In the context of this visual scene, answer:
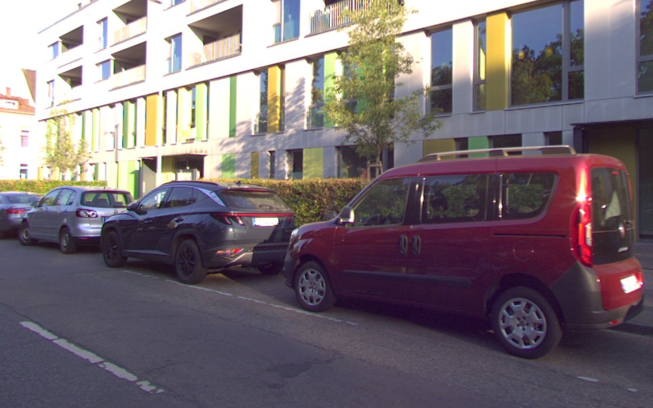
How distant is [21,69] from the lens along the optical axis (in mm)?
66992

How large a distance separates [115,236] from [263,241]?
360cm

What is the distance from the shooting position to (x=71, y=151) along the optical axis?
3961 cm

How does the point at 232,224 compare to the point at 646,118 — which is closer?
the point at 232,224

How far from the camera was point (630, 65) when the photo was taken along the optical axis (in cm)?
1304

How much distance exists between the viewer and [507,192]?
4.88 m

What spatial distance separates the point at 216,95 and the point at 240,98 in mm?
2128

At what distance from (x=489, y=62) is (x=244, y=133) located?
12660 mm

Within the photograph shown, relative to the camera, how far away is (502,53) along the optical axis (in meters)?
15.5

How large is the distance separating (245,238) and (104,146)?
30834mm

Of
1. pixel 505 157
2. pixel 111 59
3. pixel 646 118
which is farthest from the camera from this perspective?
pixel 111 59

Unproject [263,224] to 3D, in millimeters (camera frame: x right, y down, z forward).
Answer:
(-996, 303, 8519)

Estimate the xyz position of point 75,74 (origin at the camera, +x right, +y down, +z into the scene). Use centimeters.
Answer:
(-1962, -996, 4204)

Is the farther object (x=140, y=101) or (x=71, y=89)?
(x=71, y=89)

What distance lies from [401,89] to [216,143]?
11.5 m

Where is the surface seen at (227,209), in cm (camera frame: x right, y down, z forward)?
(-151, 8, 823)

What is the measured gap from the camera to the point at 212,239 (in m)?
8.20

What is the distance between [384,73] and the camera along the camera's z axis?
1577 cm

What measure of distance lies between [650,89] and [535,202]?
34.9 feet

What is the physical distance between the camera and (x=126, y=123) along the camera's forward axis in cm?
3338

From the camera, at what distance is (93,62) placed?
36.7 metres

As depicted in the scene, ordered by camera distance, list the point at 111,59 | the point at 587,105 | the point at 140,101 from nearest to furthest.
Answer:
the point at 587,105
the point at 140,101
the point at 111,59

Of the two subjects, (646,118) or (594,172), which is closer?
(594,172)
